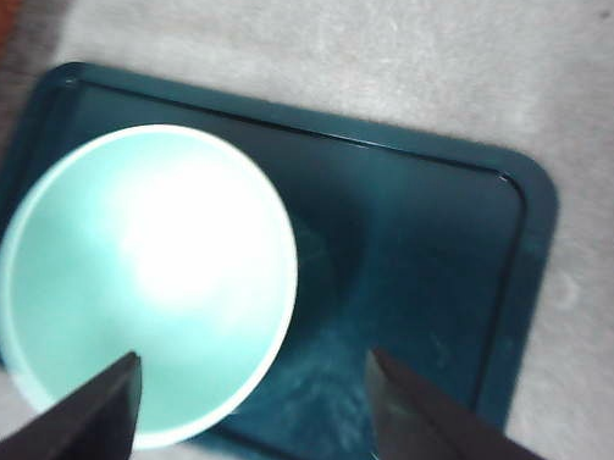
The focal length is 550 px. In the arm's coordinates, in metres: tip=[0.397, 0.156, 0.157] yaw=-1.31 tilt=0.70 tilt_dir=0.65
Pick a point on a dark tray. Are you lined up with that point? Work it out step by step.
Dark tray: at (425, 228)
Spot straight below the gripper: (337, 378)
Gap right in the image ~ 0.040 m
Gap up in the image ~ 0.064 m
Image right, in the arm's axes = (cos(yaw), sin(yaw)) = (cos(-1.31), sin(-1.31)) = (0.258, -0.966)
Image up, in the arm's axes = (-sin(yaw), cos(yaw)) = (0.966, 0.258)
Move = gap right * image right + gap up * image up = 0.040 * (0.258, -0.966) + 0.064 * (0.966, 0.258) = (0.072, -0.022) m
Goal = tip + move = (0.397, 0.156) + (0.072, -0.022) = (0.469, 0.134) m
Distance to move = sqrt(0.072**2 + (-0.022)**2) = 0.075 m
Lined up (within 0.02 m)? 0.075 >= 0.02, so no
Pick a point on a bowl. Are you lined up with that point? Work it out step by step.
Bowl: at (150, 244)
Spot straight below the gripper: (337, 378)
Gap right in the image ~ -0.088 m
Gap up in the image ~ 0.062 m
Image right, in the arm's axes = (cos(yaw), sin(yaw)) = (cos(-1.31), sin(-1.31)) = (0.258, -0.966)
Image up, in the arm's axes = (-sin(yaw), cos(yaw)) = (0.966, 0.258)
Move = gap right * image right + gap up * image up = -0.088 * (0.258, -0.966) + 0.062 * (0.966, 0.258) = (0.037, 0.101) m
Goal = tip + move = (0.397, 0.156) + (0.037, 0.101) = (0.434, 0.257) m
Distance to move = sqrt(0.037**2 + 0.101**2) = 0.108 m
Lined up (within 0.02 m)? 0.108 >= 0.02, so no
